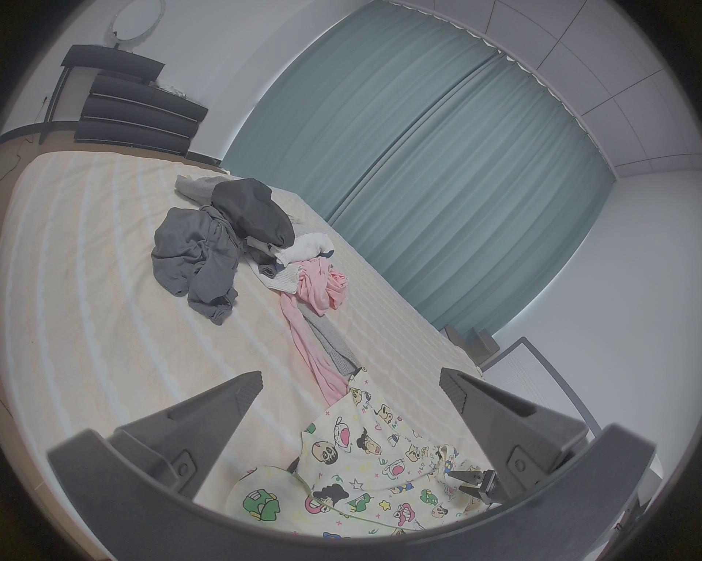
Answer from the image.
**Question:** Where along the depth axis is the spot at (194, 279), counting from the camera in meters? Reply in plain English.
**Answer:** Maybe 0.25 meters.

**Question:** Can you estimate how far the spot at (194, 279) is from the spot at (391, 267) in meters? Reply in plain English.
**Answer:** 1.39 meters

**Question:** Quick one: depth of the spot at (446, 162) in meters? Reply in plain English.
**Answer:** About 1.20 meters.

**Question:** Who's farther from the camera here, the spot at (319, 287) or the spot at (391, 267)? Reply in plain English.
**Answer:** Farther: the spot at (391, 267)

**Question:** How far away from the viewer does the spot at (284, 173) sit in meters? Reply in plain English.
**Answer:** 1.57 meters, roughly.

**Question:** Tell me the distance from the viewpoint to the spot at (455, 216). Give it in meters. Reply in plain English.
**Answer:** That's 1.28 meters.

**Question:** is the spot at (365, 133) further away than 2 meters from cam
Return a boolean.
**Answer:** false

